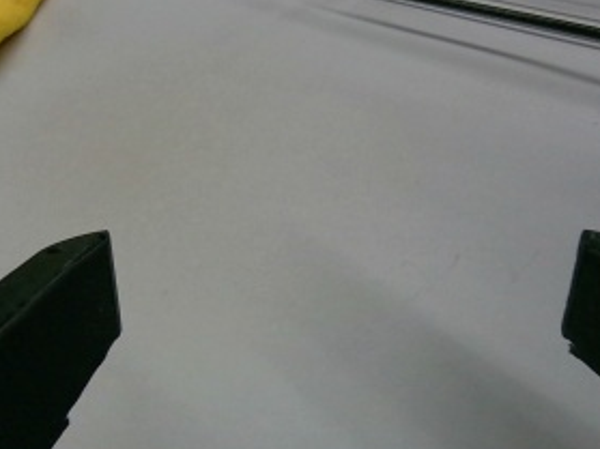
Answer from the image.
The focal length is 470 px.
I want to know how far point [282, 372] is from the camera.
0.150 m.
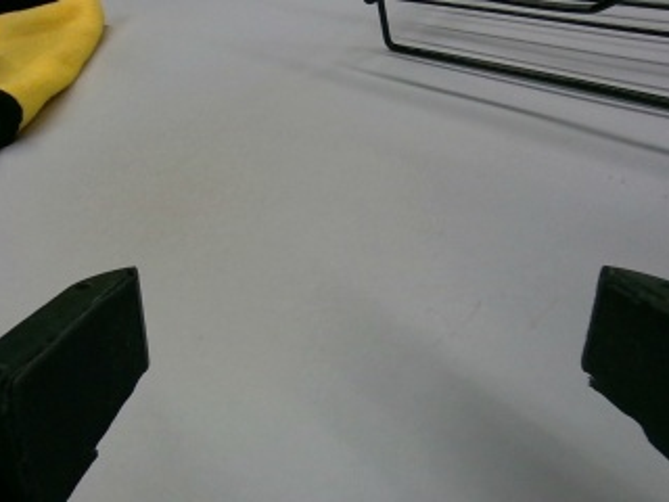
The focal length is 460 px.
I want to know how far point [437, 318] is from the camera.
0.163 m.
